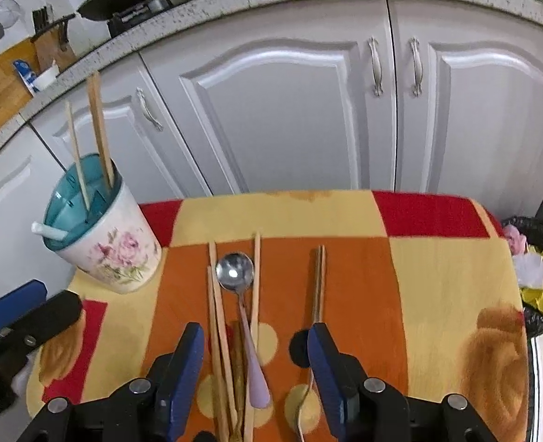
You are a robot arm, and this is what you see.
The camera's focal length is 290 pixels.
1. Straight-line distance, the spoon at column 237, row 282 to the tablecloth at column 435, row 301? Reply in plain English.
Approximately 7.7 inches.
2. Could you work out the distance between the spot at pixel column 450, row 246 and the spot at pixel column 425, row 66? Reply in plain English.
The distance is about 12.9 inches.
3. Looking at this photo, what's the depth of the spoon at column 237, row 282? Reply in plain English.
It's 11.1 inches away.
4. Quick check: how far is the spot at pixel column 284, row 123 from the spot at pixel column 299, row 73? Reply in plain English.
I get 4.5 inches.
